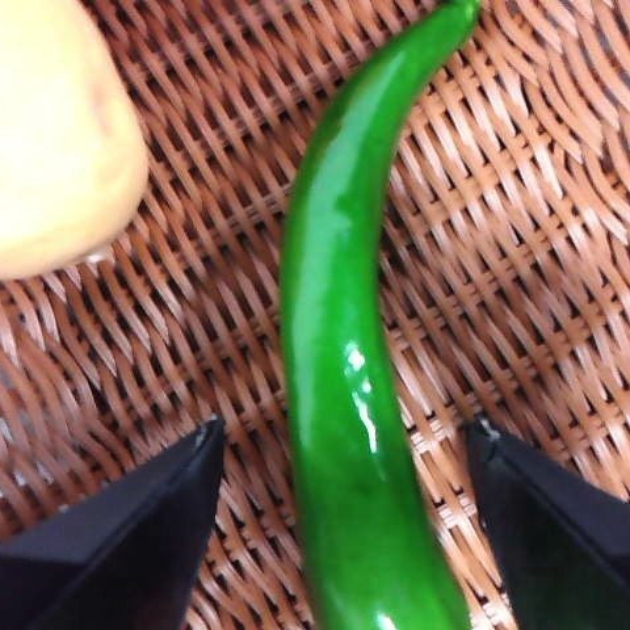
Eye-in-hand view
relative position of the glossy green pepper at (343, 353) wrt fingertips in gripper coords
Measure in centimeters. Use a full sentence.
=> Relative to the jaws and in their own frame, the glossy green pepper at (343, 353) is 0.1 cm left, 2.0 cm up and 0.1 cm back.
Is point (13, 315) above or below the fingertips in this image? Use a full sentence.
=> In the image, point (13, 315) is above the fingertips.
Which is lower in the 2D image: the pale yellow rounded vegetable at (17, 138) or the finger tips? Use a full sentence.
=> The finger tips are lower in the 2D image.
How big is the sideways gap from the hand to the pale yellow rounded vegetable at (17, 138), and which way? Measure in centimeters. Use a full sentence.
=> Compared with the fingertips, the pale yellow rounded vegetable at (17, 138) sits off to the side by 5.8 cm left.
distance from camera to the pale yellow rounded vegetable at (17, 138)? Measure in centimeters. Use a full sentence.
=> In camera coordinates, the pale yellow rounded vegetable at (17, 138) has a depth of 10.6 cm.
